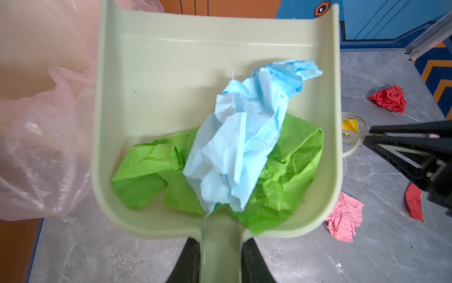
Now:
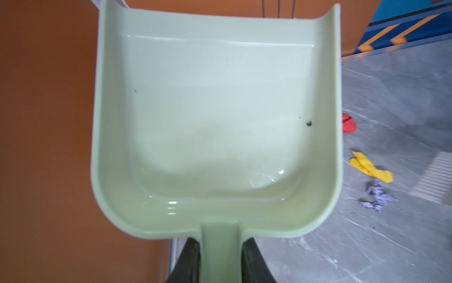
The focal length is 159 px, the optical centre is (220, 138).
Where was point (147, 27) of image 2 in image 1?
moved
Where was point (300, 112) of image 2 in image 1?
moved
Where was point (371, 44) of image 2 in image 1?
hidden
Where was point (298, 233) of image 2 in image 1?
moved
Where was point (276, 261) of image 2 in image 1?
[172, 248]
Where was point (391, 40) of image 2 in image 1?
hidden
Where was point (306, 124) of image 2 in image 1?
moved
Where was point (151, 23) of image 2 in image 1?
moved
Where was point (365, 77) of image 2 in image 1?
hidden
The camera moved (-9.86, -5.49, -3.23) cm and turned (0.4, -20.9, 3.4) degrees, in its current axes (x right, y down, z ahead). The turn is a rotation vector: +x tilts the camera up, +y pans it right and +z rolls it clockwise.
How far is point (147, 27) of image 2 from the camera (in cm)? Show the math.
In image 1: it moved, so can't triangulate
Depth by eye ≈ 9.6 cm
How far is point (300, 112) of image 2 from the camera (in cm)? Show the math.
In image 1: it moved, so can't triangulate
Depth by eye ≈ 10.2 cm
